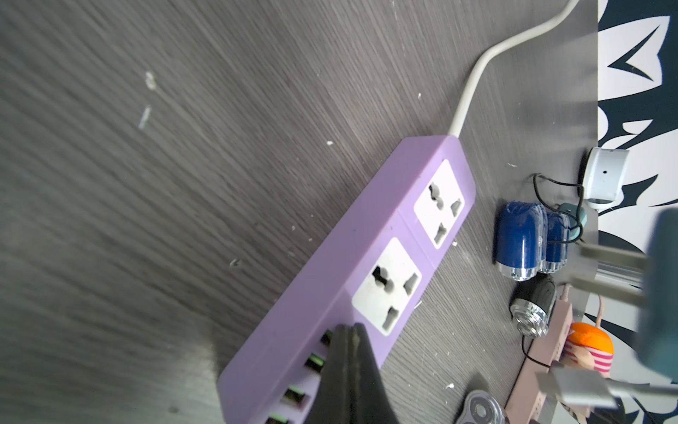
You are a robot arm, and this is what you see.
The camera sees the purple power strip located at (330, 264) at a depth of 0.10 meters.
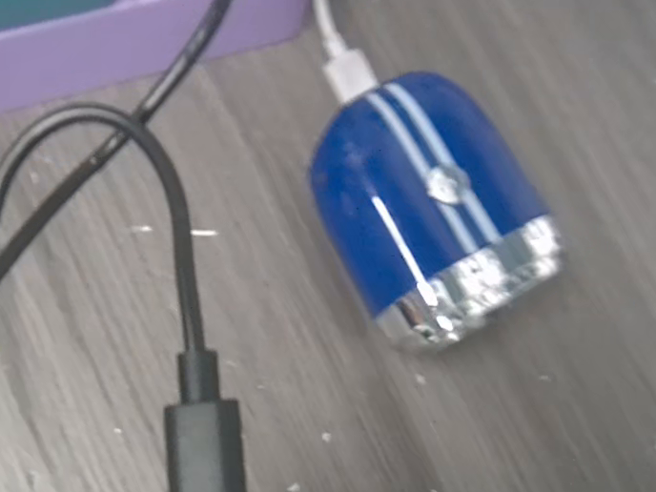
The camera sees the purple power strip located at (14, 54) at a depth of 0.18 meters.
